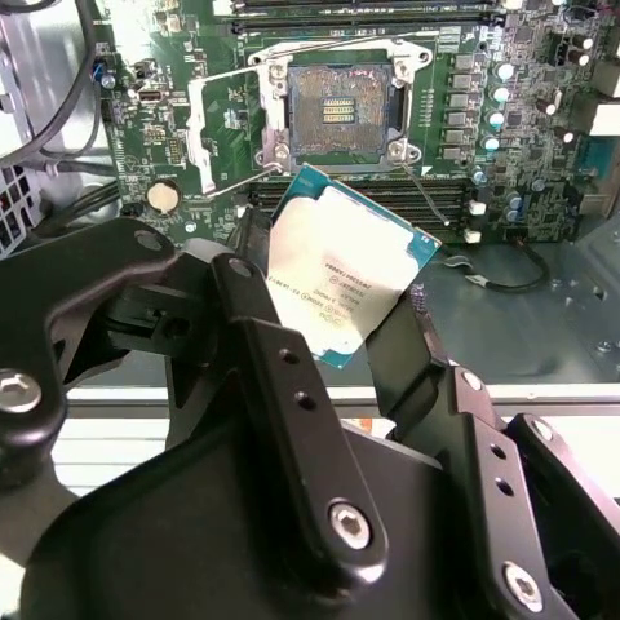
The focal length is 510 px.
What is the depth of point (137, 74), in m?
0.29
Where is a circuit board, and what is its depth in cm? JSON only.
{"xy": [227, 93], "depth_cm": 29.9}
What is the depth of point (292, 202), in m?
0.14
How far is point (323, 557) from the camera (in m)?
0.06
